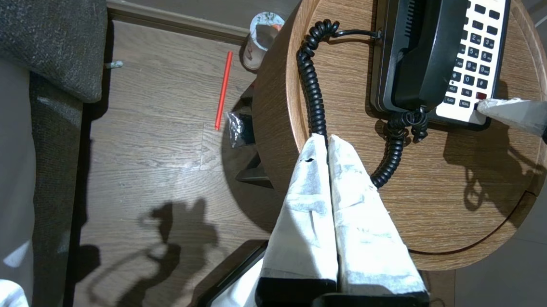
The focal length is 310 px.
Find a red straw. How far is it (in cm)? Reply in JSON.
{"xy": [230, 54], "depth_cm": 91.6}
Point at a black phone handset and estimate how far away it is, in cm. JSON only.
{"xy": [406, 119], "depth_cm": 32.1}
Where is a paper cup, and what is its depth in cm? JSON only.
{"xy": [267, 22], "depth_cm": 77.4}
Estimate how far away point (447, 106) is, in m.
0.35
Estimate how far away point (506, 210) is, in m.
0.42
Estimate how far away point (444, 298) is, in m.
1.14
